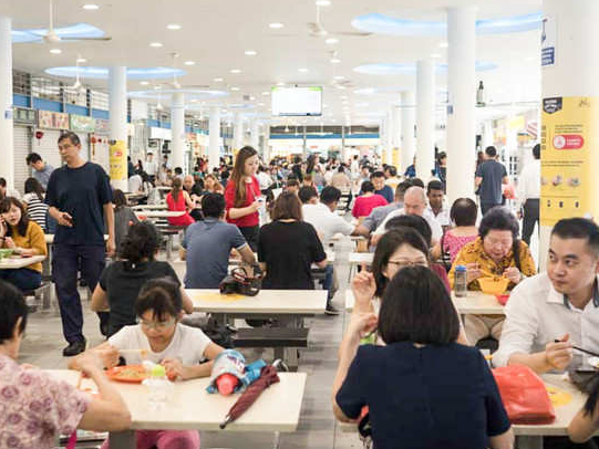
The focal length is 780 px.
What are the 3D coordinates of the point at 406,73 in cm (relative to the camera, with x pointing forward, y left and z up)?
(2137, -295, 415)

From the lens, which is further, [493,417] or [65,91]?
[65,91]

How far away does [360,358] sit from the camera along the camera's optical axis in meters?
2.42

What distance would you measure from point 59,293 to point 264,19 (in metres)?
7.27

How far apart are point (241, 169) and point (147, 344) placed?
4.21 metres

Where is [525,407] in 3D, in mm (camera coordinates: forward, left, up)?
(2758, -788, -639)

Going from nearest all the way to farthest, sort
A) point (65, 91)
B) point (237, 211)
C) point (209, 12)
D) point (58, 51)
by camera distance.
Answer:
1. point (237, 211)
2. point (209, 12)
3. point (58, 51)
4. point (65, 91)

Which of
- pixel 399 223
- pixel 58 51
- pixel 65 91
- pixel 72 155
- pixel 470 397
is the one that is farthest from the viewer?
pixel 65 91

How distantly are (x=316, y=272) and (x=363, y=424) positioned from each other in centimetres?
491

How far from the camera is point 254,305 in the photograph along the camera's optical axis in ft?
16.3

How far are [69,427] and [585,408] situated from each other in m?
1.61

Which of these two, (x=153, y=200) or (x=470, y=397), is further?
(x=153, y=200)

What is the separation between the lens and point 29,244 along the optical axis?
7.38 meters

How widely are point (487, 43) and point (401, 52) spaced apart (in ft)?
6.65

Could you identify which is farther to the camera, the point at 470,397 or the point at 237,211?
the point at 237,211

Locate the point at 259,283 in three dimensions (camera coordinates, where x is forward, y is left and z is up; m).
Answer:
(5.53, 0.28, -0.42)

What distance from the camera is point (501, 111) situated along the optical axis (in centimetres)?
3541

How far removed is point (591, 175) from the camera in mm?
6476

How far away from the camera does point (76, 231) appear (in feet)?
21.3

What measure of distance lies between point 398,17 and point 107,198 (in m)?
8.77

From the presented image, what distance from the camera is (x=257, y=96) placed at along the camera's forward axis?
2851 centimetres

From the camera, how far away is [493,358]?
3462 millimetres

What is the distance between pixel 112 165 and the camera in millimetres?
18510
